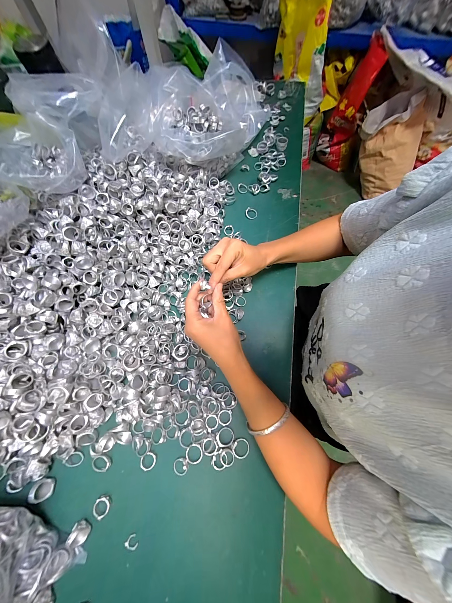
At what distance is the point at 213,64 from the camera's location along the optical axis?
42.1 cm

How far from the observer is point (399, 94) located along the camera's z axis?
1101 mm

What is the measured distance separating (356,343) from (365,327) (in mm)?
20

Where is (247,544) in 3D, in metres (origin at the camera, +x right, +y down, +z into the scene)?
(0.028, 0.324, 0.270)

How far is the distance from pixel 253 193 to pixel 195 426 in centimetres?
49.2

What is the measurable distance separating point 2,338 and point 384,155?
1.78 meters

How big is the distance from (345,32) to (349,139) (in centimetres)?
50.5

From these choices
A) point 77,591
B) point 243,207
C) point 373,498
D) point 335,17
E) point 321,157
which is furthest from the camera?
point 321,157

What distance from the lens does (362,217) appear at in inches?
12.38

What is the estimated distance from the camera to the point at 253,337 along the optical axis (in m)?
0.36

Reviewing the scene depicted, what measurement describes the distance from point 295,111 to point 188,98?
1.048 ft

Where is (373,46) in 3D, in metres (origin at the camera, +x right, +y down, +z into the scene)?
(0.773, -1.334, 1.059)

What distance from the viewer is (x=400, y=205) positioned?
23.2cm

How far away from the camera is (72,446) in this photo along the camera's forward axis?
0.972 ft

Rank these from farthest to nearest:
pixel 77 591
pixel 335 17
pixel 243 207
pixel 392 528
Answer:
pixel 335 17 → pixel 243 207 → pixel 77 591 → pixel 392 528

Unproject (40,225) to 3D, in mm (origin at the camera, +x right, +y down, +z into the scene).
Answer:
(-371, -152, 405)

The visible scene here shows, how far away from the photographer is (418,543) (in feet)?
0.47

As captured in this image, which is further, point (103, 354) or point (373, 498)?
point (103, 354)

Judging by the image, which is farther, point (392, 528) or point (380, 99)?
point (380, 99)

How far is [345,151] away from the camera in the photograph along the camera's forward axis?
1437 millimetres

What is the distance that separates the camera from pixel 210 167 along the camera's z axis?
46.5cm

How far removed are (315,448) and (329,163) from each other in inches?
72.91

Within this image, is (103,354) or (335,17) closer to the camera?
(103,354)
